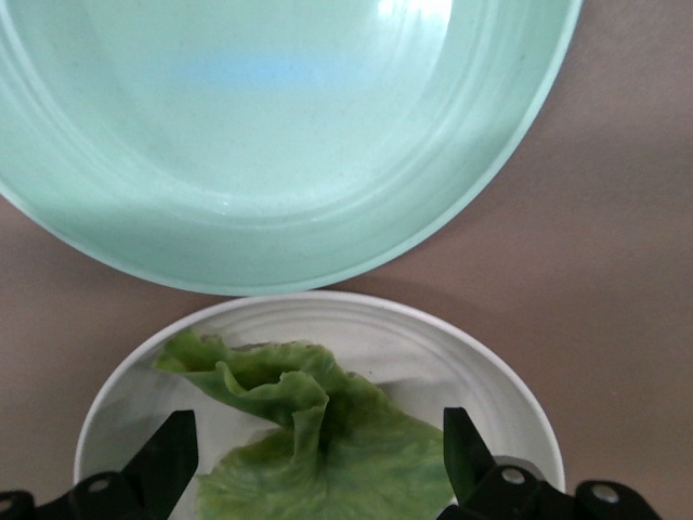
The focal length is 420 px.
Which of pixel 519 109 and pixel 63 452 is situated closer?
pixel 519 109

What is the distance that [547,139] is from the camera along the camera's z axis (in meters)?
0.142

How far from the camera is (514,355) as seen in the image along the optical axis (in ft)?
0.548

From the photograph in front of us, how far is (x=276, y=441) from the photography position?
0.567ft

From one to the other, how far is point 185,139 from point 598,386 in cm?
18.4

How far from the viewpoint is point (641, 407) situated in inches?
6.74

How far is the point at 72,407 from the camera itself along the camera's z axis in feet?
0.597

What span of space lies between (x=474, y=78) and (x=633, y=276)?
0.096 meters

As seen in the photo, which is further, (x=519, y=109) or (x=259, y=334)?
(x=259, y=334)

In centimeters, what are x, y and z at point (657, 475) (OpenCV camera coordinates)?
(13.4, 9.3, 18.0)

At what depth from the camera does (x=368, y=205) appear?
0.138 meters

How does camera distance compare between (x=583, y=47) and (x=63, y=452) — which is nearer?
(x=583, y=47)

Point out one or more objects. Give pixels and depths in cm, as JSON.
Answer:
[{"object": "beige plate", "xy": [455, 347], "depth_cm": 15.8}, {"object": "green lettuce leaf", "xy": [325, 444], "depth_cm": 16.6}]

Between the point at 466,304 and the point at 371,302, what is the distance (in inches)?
1.66

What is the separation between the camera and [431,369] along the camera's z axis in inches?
6.58

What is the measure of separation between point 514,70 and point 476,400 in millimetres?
121

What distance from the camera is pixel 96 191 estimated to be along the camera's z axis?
133 millimetres

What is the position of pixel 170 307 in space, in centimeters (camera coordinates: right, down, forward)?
(-7.2, 1.8, 16.9)
